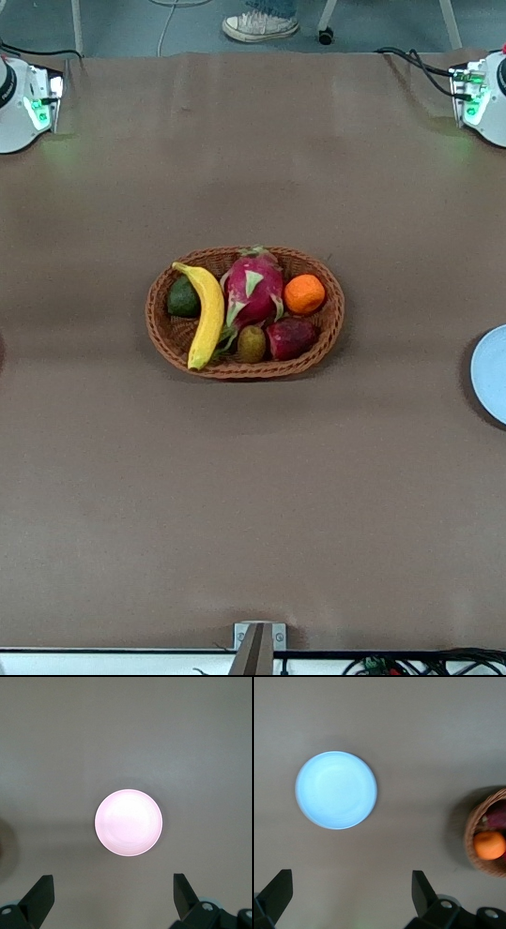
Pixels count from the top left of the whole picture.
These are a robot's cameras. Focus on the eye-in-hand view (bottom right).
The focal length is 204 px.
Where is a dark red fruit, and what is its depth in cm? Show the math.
Location: (505, 814)
Edge pixels: (500, 800), (505, 829)
Apparent size = √((505 − 500)² + (829 − 800)²) = 29 px
Real size ≈ 7.0 cm
Distance from the camera = focal length × real size ÷ apparent size = 204 × 7.0 ÷ 29 = 49.2 cm
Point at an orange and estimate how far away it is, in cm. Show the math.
Location: (489, 845)
Edge pixels: (487, 830), (492, 859)
Apparent size = √((492 − 487)² + (859 − 830)²) = 29 px
Real size ≈ 7.2 cm
Distance from the camera = focal length × real size ÷ apparent size = 204 × 7.2 ÷ 29 = 50.6 cm
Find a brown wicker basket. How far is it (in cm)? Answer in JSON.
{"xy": [472, 834], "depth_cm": 49.7}
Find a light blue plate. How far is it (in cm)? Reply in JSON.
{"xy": [335, 789], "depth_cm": 52.9}
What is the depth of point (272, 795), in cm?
53.8
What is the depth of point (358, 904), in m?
0.62
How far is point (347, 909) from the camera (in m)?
0.62
